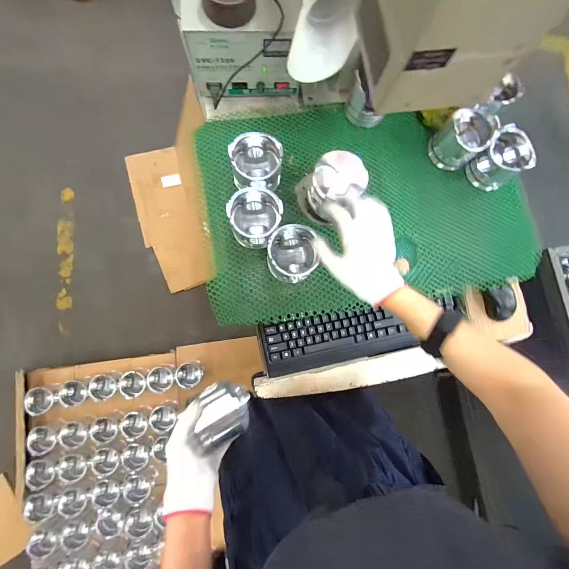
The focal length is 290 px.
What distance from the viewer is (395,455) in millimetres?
481

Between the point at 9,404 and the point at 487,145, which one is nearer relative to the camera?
the point at 487,145

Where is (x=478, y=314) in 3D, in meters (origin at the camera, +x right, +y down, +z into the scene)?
(0.435, 0.066, 0.651)

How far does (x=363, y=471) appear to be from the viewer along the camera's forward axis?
40.4 cm

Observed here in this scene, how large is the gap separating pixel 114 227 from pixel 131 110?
3.118 feet

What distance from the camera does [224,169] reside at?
0.586 m

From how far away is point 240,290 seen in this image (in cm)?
55.1

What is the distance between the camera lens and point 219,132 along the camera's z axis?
0.598m

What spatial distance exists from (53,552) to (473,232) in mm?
1569

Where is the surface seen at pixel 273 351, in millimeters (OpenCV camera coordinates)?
(-24, 145, 626)

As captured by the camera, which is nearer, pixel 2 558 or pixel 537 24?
pixel 537 24

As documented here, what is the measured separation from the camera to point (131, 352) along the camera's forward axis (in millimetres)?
1489

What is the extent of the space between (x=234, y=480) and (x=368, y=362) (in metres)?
0.353

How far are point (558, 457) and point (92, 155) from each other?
7.117 ft

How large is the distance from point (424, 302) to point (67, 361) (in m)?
1.520

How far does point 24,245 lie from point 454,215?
1748 millimetres

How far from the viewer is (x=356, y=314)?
0.638 meters

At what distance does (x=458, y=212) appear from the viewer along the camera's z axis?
2.056 ft

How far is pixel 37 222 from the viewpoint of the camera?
1.418 metres

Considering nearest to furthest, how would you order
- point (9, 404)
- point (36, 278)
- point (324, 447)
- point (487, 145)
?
1. point (324, 447)
2. point (487, 145)
3. point (9, 404)
4. point (36, 278)

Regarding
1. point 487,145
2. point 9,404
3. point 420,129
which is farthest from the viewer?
point 9,404

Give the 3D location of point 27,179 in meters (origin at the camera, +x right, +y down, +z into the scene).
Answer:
(-1.204, -0.493, 1.365)

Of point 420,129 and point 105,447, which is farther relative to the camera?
point 105,447
